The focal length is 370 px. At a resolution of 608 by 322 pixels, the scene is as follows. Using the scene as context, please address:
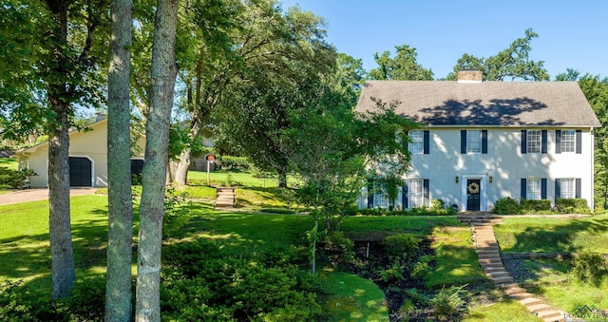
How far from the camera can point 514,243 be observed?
15.2 meters

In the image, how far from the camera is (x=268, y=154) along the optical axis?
24.2 m

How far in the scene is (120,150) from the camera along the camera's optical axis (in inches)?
247

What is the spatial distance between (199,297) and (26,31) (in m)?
6.09

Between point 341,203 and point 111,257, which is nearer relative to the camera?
point 111,257

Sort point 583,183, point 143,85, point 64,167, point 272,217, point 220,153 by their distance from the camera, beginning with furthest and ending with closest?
point 220,153 → point 583,183 → point 272,217 → point 143,85 → point 64,167

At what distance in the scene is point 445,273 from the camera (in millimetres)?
12742

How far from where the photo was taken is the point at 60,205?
7.87 m

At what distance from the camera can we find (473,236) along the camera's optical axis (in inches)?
597

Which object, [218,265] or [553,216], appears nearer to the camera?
[218,265]

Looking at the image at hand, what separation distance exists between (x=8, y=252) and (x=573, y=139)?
2588 cm

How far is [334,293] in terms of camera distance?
34.3 ft

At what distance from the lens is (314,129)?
479 inches

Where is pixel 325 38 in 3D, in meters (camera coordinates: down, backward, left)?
(-6.96, -20.89, -1.21)

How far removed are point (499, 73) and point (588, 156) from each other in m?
29.3

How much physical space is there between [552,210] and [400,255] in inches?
471

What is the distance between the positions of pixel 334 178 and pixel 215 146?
19.0m

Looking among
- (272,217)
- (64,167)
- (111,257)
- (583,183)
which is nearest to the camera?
(111,257)

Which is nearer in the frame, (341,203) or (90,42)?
(90,42)

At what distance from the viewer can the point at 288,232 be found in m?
14.4

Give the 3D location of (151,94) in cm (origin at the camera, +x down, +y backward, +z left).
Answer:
(-104, -578, 239)

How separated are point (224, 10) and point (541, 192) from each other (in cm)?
1967

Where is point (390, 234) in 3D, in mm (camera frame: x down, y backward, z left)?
(2937, -14773, -3490)
